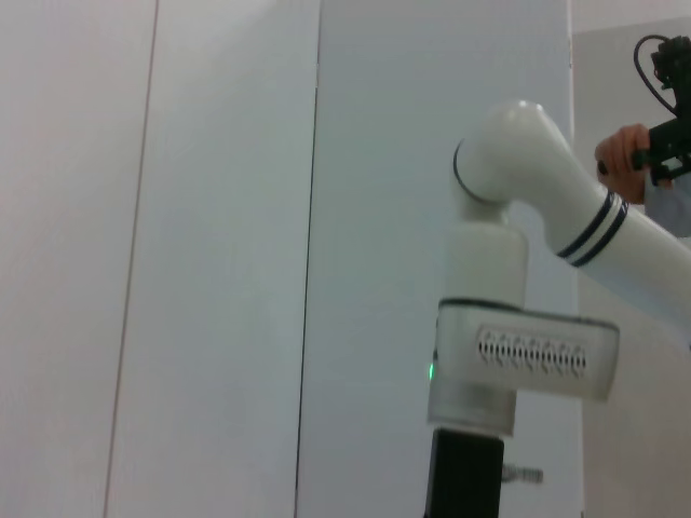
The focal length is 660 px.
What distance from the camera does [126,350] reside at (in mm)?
630

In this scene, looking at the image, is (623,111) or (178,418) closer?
(178,418)

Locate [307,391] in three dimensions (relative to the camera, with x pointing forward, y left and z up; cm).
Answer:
(98.1, 4.6, -19.3)

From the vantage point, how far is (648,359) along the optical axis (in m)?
1.852

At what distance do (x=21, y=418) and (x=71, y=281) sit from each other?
11.9 cm

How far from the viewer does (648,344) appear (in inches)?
73.29

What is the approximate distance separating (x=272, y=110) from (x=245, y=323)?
0.311m

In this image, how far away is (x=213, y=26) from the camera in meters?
0.802

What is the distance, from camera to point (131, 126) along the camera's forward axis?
0.651m

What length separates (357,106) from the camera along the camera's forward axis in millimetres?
1050

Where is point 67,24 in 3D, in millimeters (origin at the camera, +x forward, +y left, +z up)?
(578, 235, 207)

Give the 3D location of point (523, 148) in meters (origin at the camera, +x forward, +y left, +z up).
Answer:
(0.506, -0.141, 0.087)

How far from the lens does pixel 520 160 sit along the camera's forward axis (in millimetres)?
507

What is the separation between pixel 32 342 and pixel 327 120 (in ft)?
2.130

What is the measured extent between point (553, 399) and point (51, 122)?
2.274ft

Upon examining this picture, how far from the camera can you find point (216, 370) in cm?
77.3

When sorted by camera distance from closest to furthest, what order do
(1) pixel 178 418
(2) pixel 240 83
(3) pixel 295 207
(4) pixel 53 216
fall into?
(4) pixel 53 216 → (1) pixel 178 418 → (2) pixel 240 83 → (3) pixel 295 207

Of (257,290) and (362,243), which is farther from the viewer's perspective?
(362,243)

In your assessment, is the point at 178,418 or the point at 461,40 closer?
the point at 178,418

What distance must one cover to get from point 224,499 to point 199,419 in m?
0.111

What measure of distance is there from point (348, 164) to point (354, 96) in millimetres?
113

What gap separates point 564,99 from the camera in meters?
0.964

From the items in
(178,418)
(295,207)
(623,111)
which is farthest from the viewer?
(623,111)
